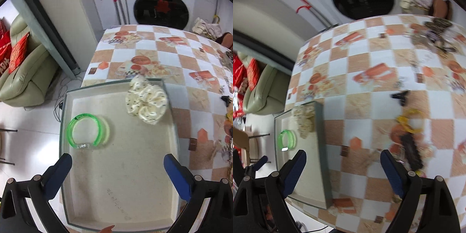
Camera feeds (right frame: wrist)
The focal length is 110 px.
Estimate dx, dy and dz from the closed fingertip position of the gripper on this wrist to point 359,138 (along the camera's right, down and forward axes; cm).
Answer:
(2.9, 0.4, 11.5)

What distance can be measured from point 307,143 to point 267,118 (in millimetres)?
1732

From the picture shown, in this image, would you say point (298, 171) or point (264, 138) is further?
point (264, 138)

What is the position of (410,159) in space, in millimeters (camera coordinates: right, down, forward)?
(123, 82, 182)

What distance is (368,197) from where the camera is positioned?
7.96 inches

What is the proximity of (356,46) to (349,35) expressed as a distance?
0.07 meters

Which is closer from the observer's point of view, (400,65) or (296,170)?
(296,170)

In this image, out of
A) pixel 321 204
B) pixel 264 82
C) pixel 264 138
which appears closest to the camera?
pixel 321 204

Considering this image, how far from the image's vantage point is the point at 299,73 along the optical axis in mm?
381

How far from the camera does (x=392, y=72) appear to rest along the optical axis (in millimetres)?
237

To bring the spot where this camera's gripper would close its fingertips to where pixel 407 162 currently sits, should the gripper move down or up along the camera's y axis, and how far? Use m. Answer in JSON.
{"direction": "down", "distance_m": 0.048}

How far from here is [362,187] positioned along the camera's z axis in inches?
8.42

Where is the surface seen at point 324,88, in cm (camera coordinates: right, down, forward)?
(-7.1, -8.3, 31.0)

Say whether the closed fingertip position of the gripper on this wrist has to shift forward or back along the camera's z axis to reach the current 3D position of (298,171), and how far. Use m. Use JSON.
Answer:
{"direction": "back", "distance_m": 0.041}

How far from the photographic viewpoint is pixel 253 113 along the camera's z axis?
3.641 feet

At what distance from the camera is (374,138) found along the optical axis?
22.9 centimetres

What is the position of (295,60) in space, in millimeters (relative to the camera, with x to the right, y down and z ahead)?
(-528, -565, 904)

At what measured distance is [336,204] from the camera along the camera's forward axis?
22.7 cm

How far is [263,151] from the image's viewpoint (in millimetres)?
1421

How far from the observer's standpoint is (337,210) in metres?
0.22

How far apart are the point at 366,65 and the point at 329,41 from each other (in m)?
0.21

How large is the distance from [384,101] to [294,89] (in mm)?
321

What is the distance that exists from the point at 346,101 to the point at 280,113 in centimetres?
141.6

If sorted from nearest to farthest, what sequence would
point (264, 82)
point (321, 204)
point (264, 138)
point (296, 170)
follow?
point (296, 170), point (321, 204), point (264, 82), point (264, 138)

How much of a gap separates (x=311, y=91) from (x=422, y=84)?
12.27 inches

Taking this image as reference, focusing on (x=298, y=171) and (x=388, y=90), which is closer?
(x=298, y=171)

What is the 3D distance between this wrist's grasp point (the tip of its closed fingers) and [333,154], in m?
0.15
